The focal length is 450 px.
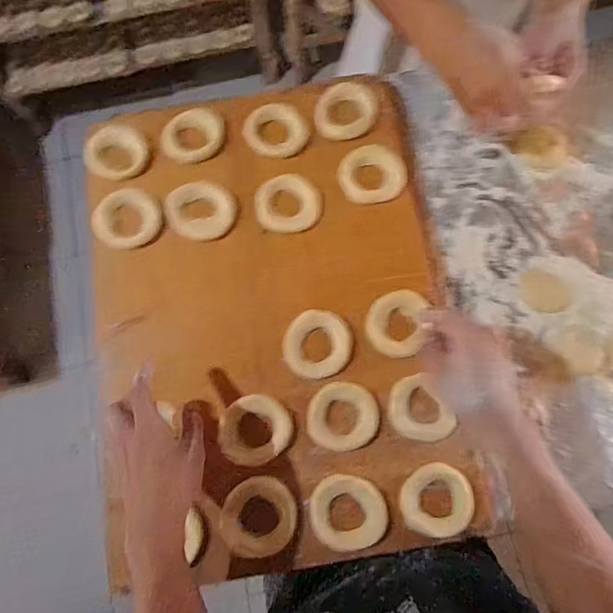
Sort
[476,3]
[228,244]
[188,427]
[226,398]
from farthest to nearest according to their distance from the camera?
[476,3] → [228,244] → [226,398] → [188,427]

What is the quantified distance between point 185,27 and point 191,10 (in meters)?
0.057

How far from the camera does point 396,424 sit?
51.8 cm

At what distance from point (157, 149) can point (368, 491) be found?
509 mm

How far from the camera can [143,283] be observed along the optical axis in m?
0.563

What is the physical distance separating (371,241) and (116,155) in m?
0.360

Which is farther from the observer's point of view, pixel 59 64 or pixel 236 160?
pixel 59 64

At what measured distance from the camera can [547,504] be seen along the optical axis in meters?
0.394

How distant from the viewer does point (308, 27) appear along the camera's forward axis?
1.576 meters

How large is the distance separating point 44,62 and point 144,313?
147.1 cm

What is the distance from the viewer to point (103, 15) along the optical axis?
147.4cm

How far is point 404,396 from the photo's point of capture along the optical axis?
523 millimetres

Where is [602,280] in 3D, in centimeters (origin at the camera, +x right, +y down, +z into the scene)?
(38.5, -3.3, 58.2)

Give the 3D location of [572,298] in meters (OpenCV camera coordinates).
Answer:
(0.347, -0.011, 0.581)

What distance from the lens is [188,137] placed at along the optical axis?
23.66 inches

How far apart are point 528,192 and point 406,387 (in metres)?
0.343

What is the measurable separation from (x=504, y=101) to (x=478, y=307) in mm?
250

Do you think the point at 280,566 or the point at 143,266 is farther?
the point at 143,266

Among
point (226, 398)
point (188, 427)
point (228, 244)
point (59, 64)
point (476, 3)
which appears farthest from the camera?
point (59, 64)

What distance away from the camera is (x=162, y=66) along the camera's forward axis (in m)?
1.591

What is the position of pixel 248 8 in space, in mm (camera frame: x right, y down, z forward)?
(-193, -987, 1489)

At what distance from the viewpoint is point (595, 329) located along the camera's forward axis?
1.869ft

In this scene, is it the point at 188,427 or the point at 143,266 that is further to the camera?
the point at 143,266
